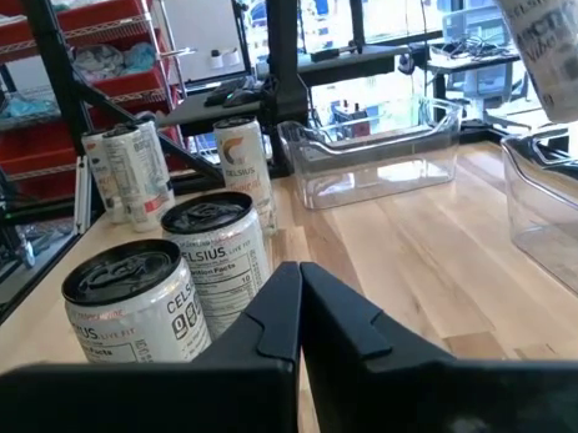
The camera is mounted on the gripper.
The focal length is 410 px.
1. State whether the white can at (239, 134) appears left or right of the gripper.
Left.
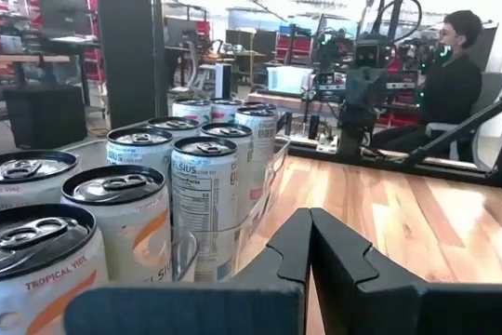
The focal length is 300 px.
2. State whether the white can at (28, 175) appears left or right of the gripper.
Left.
